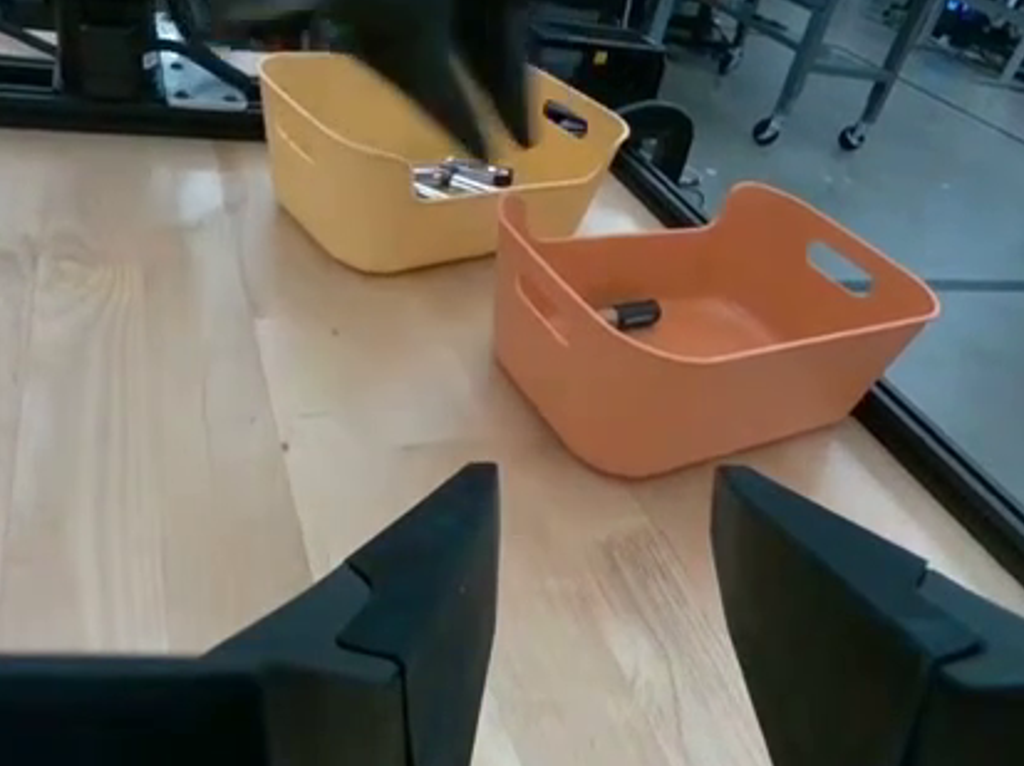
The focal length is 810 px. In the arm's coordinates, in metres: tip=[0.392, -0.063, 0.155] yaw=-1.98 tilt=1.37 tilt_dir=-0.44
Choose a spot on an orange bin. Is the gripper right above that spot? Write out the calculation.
Orange bin: at (635, 410)
Going straight down, the gripper lands: below the picture
Gap right in the picture ≈ 0.051 m
Gap up in the picture ≈ 0.184 m
Picture right, in the arm's axes = (cos(yaw), sin(yaw)) = (cos(-1.98), sin(-1.98)) = (-0.398, -0.917)
Picture up, in the arm's axes = (-sin(yaw), cos(yaw)) = (0.917, -0.398)
Move = gap right · picture right + gap up · picture up = 0.051 · (-0.398, -0.917) + 0.184 · (0.917, -0.398) = (0.148, -0.120) m
Target = tip + move = (0.392, -0.063) + (0.148, -0.120) = (0.540, -0.183) m
Distance to move = √(0.148² + (-0.120)²) = 0.191 m
Lined up (within 0.02 m)? 0.191 ≥ 0.02, so no
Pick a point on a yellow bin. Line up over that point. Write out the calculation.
Yellow bin: at (326, 194)
Going straight down, the gripper lands: below the picture
Gap right in the picture ≈ -0.106 m
Gap up in the picture ≈ 0.325 m
Picture right, in the arm's axes = (cos(yaw), sin(yaw)) = (cos(-1.98), sin(-1.98)) = (-0.398, -0.917)
Picture up, in the arm's axes = (-sin(yaw), cos(yaw)) = (0.917, -0.398)
Move = gap right · picture right + gap up · picture up = -0.106 · (-0.398, -0.917) + 0.325 · (0.917, -0.398) = (0.340, -0.032) m
Target = tip + move = (0.392, -0.063) + (0.340, -0.032) = (0.732, -0.095) m
Distance to move = √(0.340² + (-0.032)²) = 0.342 m
Lined up before the move (within 0.02 m)? 0.342 ≥ 0.02, so no
